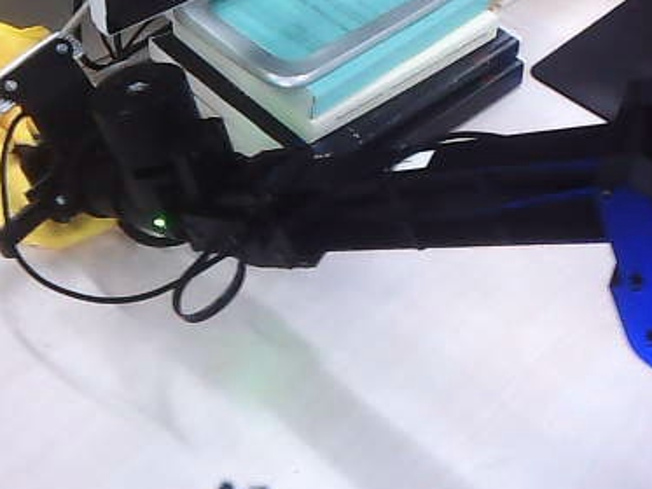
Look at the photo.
The z-distance from the camera to the spot at pixel (83,330) is 556 mm.
Comparing the spot at pixel (589,151) with the bare table at (446,374), the object at greater depth is the bare table at (446,374).
The offset in depth of the spot at pixel (397,105) relative to the spot at pixel (434,477) is 158 mm.
The z-distance from the camera to the spot at pixel (600,86) is 808 mm.
The distance between the camera and the spot at pixel (28,255) comes out to 590 mm.
Relative to the camera, the spot at pixel (306,149) sits at a depth of 628 mm.
Between the spot at pixel (306,149) and the bare table at (446,374), the distance is 204 mm.
